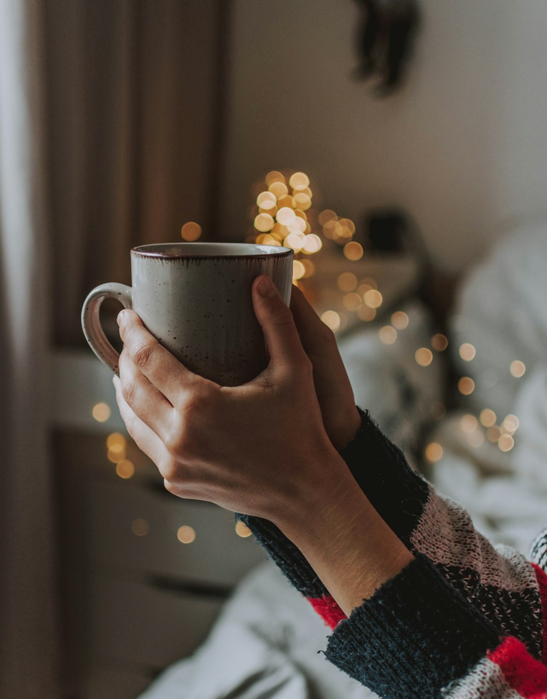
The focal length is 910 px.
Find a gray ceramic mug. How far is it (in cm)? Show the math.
Pixel: (197, 306)
Edge pixels: (82, 312), (290, 299)
Span in the image = sqrt((290 - 82)^2 + (312 - 299)^2) = 208 px
Real span: about 11.5 cm
Depth = focal length * real span / span in the image = 910 * 11.5 / 208 = 50.3 cm
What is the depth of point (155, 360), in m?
0.493
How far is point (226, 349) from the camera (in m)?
0.502
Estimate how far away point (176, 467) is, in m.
0.487
